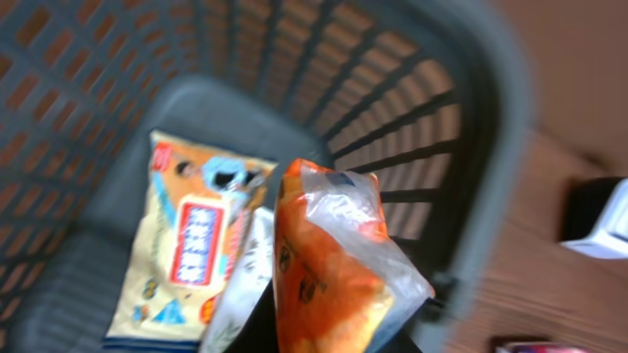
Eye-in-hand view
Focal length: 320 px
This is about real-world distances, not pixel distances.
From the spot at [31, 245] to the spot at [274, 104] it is 11in.
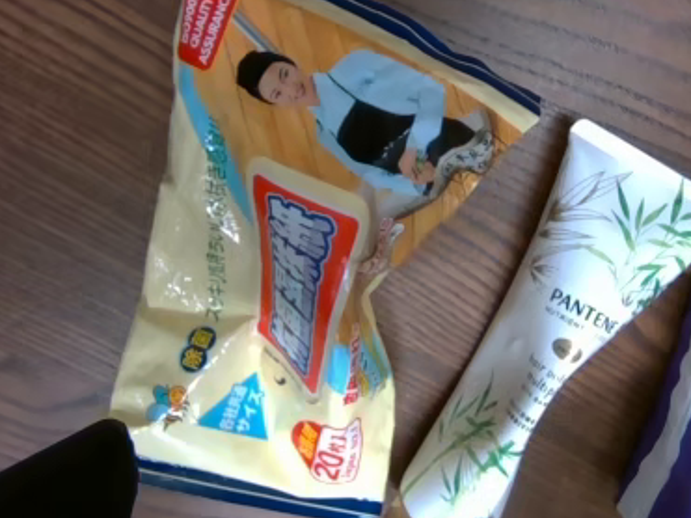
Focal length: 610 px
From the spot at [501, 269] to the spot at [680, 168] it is 4in.
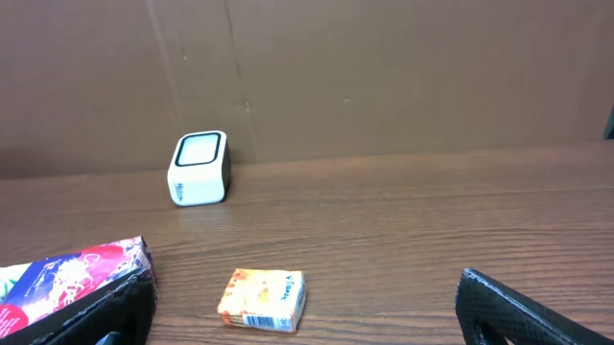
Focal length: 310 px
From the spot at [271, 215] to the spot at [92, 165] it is 19in.
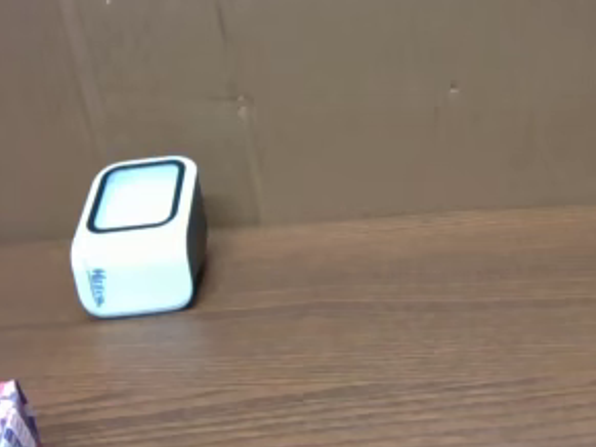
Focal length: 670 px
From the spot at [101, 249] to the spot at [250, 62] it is 8in.
